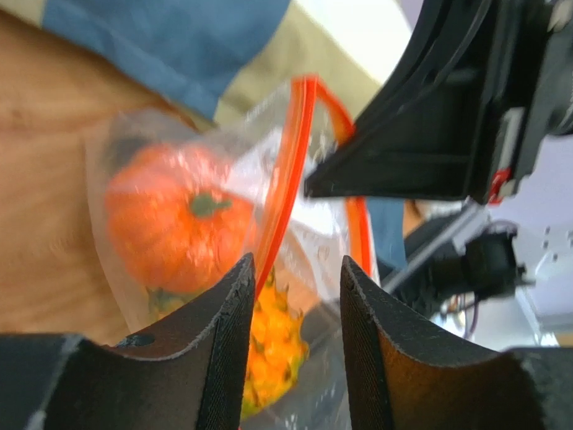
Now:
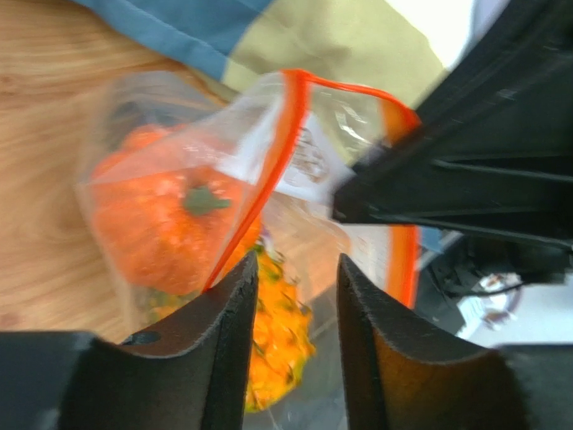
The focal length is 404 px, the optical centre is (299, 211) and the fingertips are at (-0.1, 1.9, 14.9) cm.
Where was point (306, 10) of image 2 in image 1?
[286, 61]
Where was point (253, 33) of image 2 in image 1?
[241, 77]
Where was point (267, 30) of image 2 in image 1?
[253, 76]
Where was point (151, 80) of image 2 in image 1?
[148, 117]
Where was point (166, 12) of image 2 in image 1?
[169, 58]
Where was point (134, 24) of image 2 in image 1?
[140, 67]
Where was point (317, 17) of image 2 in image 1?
[295, 67]
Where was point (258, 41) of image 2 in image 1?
[245, 85]
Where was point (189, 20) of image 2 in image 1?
[187, 66]
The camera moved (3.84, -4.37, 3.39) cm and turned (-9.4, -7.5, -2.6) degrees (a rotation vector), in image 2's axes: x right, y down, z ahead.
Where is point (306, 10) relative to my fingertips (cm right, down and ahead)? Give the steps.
In image 1: (286, 61)
Lens distortion: small
Without the rotation = (286, 61) rotated by (9.4, 7.5, 2.6) degrees = (349, -21)
Disparity in x = 349 - 306 = 43 px
Pixels from centre = 349 - 299 = 50 px
Depth = (focal length × move right - pixels from centre × move ahead) / disparity = (404 × 3.84 - 50 × 3.39) / 43 = (1551.36 - 169.5) / 43 = 1381.86 / 43 = 32.1 cm
Right of the camera = (x - centre x) × depth / focal length = (306 - 299) × 32.1 / 404 = 0.6 cm
Down from the camera = (y - centre y) × depth / focal length = (10 - 211) × 32.1 / 404 = -16.0 cm
Offset = (right, down, depth) - fingertips = (0.6, -16.0, 32.1) - (-0.1, 1.9, 14.9) = (0.7, -17.9, 17.2) cm
Would closing now pinch that exact spot? no
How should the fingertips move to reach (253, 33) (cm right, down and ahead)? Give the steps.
In image 1: (241, 77)
Lens distortion: small
Without the rotation = (241, 77) rotated by (9.4, 7.5, 2.6) degrees = (300, -1)
Disparity in x = 300 - 253 = 47 px
Pixels from centre = 300 - 299 = 1 px
Depth = (focal length × move right - pixels from centre × move ahead) / disparity = (404 × 3.84 - 1 × 3.39) / 47 = (1551.36 - 3.39) / 47 = 1547.97 / 47 = 32.9 cm
Right of the camera ≈ -3.8 cm
Down from the camera ≈ -14.7 cm
Offset = (right, down, depth) - fingertips = (-3.8, -14.7, 32.9) - (-0.1, 1.9, 14.9) = (-3.7, -16.6, 18.0) cm
Would closing now pinch that exact spot? no
